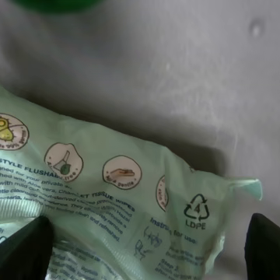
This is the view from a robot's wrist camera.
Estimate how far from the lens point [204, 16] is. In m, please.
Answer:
0.098 m
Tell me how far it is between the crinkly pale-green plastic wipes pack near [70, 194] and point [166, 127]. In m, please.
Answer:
0.046 m
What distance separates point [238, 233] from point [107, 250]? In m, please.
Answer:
0.064 m
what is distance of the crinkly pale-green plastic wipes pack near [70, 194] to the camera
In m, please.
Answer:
0.086 m
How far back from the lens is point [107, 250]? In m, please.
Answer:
0.087 m
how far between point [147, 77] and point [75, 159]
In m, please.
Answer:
0.043 m
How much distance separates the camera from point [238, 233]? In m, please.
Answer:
0.117 m
